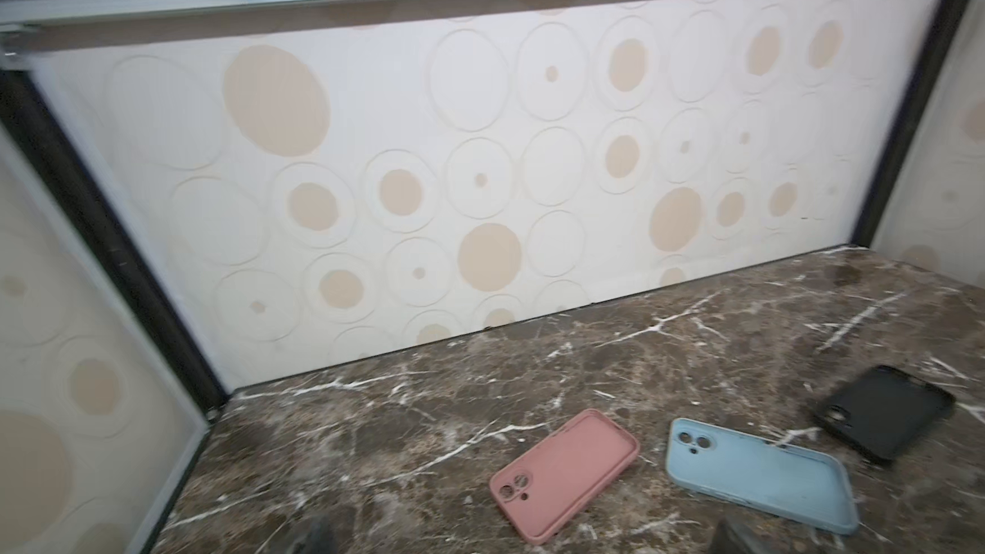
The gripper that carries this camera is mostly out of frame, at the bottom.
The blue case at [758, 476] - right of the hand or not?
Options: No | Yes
Yes
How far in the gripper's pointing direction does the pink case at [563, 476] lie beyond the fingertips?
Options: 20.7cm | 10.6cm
20.7cm
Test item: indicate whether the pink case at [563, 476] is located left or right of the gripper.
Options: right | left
right
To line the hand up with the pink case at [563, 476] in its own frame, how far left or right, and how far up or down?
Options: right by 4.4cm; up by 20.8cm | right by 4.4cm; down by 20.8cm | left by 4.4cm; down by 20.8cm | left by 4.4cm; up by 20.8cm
right by 4.4cm; down by 20.8cm
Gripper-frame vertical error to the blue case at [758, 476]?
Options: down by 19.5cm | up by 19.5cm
down by 19.5cm
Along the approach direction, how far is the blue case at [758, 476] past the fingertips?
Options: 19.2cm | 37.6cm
19.2cm
